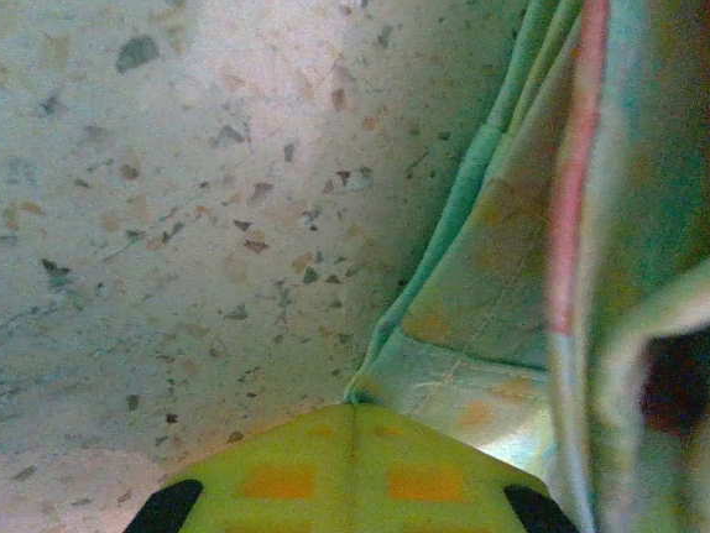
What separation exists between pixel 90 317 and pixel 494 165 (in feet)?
0.20

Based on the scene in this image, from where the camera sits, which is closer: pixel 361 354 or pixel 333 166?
pixel 333 166

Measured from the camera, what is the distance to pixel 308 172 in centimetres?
6.4

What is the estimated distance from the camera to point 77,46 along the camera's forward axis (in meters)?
0.04

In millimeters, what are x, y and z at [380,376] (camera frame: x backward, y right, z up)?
(-89, 5, -20)

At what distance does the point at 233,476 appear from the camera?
0.07 metres

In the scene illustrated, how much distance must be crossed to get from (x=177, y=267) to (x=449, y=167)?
43mm

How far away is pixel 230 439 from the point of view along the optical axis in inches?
3.22

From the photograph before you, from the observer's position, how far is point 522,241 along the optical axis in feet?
0.26

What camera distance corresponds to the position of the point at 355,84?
0.199 ft

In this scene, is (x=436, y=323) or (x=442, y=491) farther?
(x=436, y=323)

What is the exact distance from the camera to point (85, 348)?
6.1 centimetres

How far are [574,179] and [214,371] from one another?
63 mm

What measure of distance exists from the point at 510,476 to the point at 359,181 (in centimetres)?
4.5

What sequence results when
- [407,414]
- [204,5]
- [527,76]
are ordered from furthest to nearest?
[407,414] → [527,76] → [204,5]

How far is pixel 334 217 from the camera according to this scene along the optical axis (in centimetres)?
6.9

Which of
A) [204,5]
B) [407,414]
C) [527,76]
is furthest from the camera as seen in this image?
[407,414]

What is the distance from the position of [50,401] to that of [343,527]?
0.04m

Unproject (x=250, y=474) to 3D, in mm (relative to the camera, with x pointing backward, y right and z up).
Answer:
(-67, -14, -29)

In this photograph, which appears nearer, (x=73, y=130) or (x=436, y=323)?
(x=73, y=130)

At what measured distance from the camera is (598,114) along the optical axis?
7.2 cm

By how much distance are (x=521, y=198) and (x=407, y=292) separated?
24mm

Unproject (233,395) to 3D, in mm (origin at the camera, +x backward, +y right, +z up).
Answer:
(-77, -20, -21)
